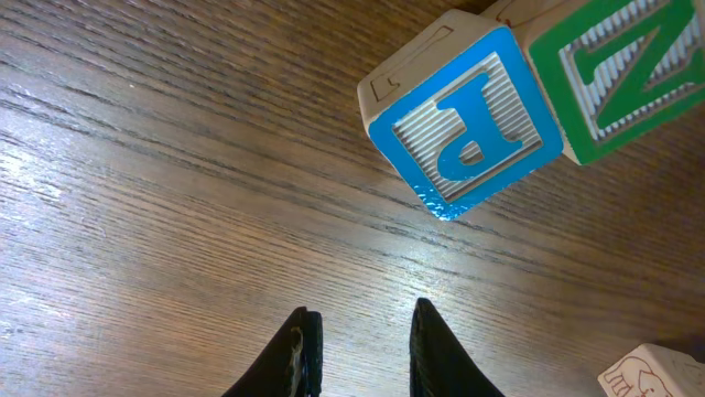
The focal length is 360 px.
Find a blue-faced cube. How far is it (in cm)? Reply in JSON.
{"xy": [461, 127], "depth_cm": 6.8}
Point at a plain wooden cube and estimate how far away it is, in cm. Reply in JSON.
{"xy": [657, 371], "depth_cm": 14.6}
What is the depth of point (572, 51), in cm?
6.0
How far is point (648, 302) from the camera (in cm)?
14.3
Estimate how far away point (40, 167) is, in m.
0.102
